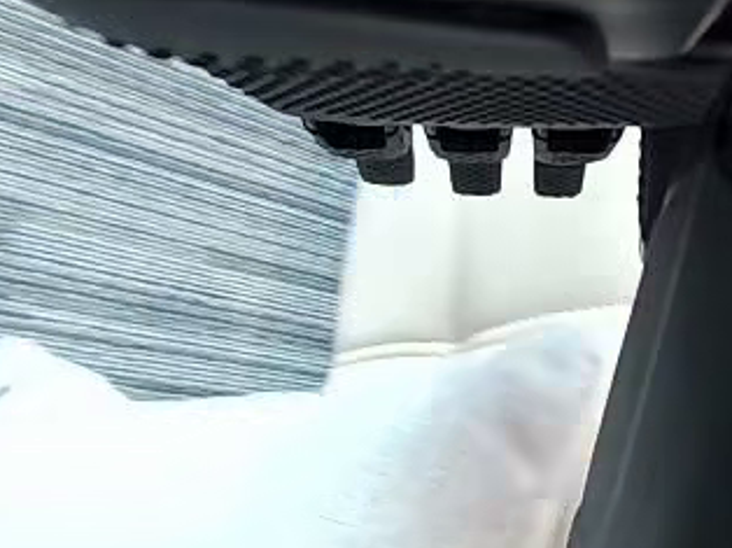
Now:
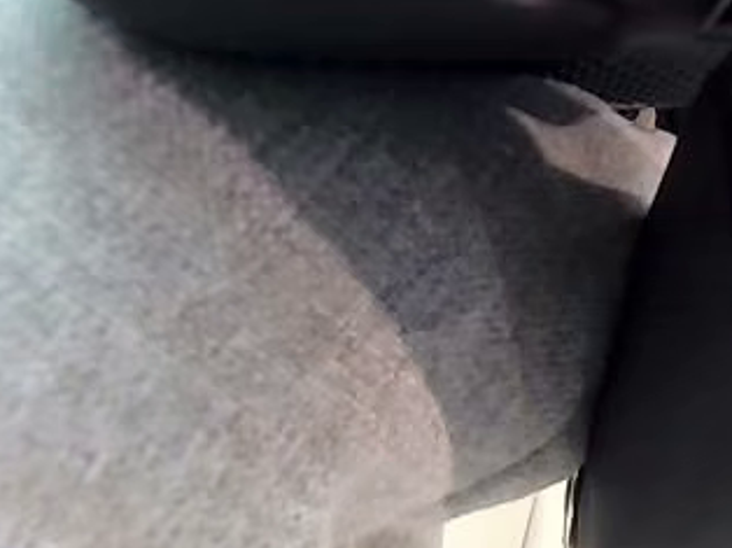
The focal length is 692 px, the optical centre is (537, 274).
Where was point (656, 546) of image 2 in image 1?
on the gripper
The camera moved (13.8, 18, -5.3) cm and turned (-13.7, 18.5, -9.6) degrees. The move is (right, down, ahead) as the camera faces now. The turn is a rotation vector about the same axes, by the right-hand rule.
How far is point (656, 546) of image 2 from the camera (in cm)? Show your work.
Same point in image 1: it moves with the camera, so can't triangulate
Depth by eye ≈ 7.6 cm
